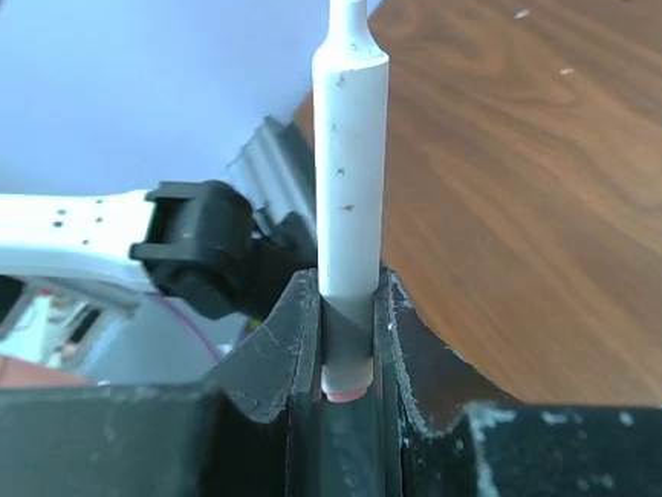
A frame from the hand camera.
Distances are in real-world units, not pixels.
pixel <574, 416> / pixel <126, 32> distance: 67.8 cm
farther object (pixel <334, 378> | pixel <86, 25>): Pixel <86, 25>
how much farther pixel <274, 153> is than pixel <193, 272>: 26.5 cm
